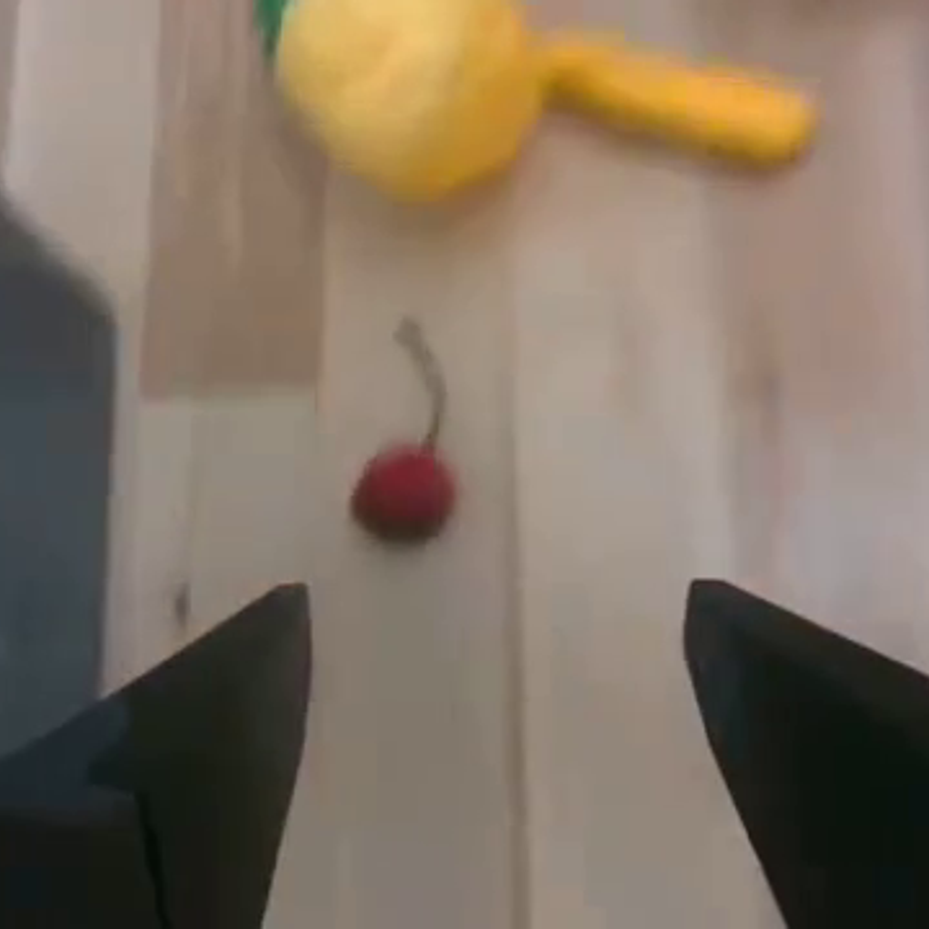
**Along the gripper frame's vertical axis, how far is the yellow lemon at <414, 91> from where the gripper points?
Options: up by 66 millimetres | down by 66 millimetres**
up by 66 millimetres

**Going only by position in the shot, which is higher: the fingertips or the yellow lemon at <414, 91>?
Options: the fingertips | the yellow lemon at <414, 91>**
the yellow lemon at <414, 91>

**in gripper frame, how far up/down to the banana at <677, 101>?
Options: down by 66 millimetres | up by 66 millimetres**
up by 66 millimetres

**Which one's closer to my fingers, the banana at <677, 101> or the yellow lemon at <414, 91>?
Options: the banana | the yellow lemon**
the yellow lemon

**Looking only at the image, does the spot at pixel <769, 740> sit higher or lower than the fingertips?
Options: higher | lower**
lower

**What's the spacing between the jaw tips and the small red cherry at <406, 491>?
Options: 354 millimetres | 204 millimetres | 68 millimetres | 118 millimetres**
68 millimetres

